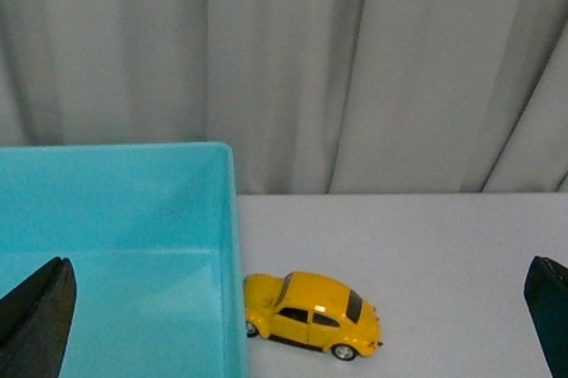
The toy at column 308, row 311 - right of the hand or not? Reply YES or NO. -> YES.
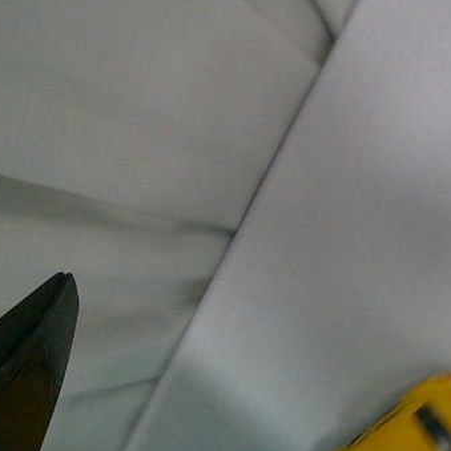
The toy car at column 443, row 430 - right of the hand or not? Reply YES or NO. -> YES.
